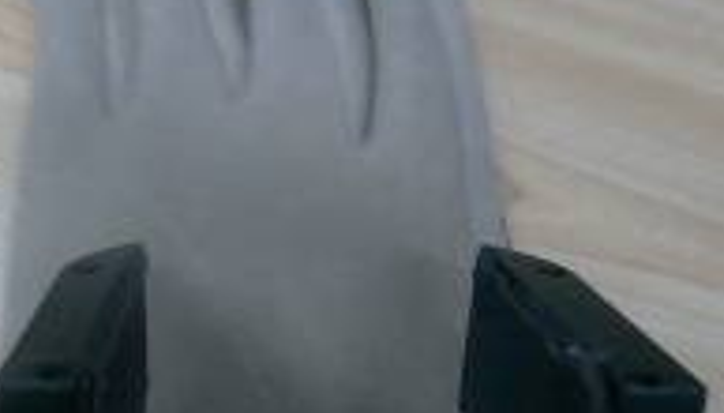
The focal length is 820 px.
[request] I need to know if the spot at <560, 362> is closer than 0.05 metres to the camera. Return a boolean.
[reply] false
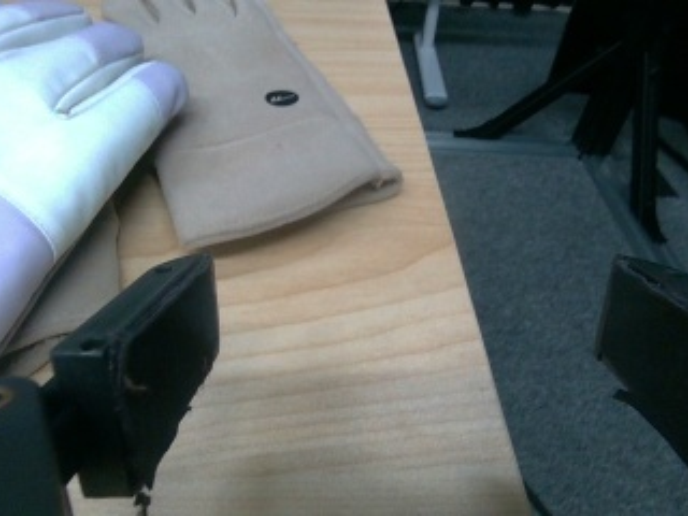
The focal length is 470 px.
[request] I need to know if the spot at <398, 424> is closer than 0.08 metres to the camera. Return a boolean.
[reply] false
